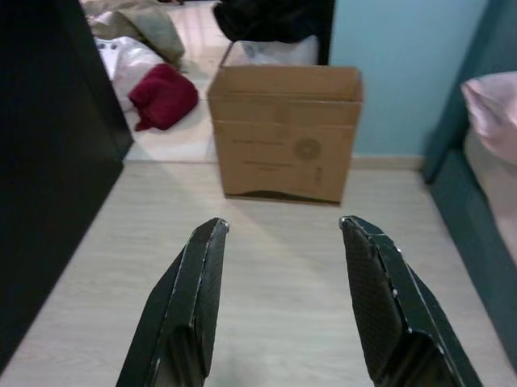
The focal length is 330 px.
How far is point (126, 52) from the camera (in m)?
1.346
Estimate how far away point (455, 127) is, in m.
0.958
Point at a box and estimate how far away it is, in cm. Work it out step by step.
Position in the image: (284, 132)
Edges: (214, 127), (354, 136)
Span in pixels = √((354 − 214)² + (136 − 127)²) = 140 px
Actual span ≈ 37.7 cm
Depth = focal length × actual span ÷ span in pixels = 330 × 37.7 ÷ 140 = 88.9 cm
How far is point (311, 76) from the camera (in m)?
0.933
